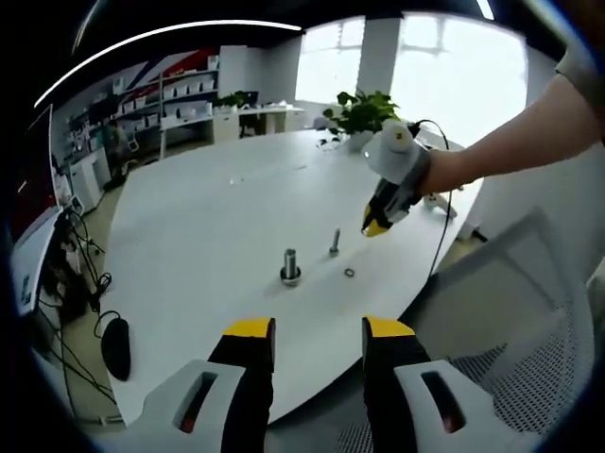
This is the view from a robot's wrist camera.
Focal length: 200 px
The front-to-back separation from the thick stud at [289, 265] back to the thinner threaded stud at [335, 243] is 7.8 cm.
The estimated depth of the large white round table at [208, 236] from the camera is 39.7 cm.
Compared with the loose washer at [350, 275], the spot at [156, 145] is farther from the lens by 303.2 cm.
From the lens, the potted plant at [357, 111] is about 86.9 cm away.
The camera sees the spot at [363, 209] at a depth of 54.1 cm.
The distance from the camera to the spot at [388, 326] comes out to 9.0 cm.
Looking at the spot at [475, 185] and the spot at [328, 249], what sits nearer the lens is the spot at [328, 249].
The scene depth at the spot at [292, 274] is 31.3 cm.
